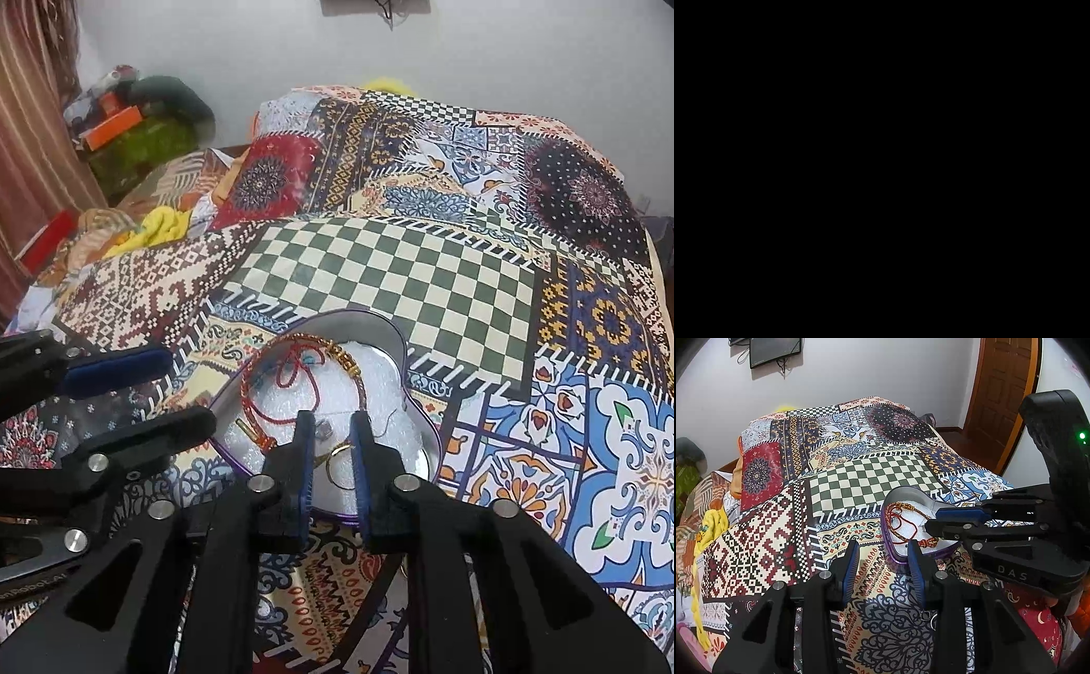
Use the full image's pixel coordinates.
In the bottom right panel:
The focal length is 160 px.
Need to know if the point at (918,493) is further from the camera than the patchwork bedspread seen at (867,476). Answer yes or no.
no
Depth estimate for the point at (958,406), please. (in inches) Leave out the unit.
64.3
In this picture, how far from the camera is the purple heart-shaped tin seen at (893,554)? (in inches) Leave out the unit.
5.4
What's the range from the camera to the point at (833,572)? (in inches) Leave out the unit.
3.2
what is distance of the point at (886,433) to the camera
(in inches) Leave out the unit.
21.6
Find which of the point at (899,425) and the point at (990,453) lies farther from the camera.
point at (990,453)
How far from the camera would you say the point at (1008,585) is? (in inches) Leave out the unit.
4.9
